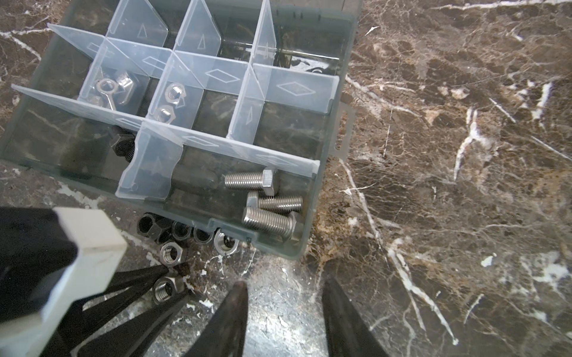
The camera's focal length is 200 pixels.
> From the camera's own point of view, is the nut at 171,254 toward its right or left?
left
> The grey organizer box at 189,70 should sit in the middle of the final image. Adding canvas is not allowed, only trimming: which side, right or left?
right
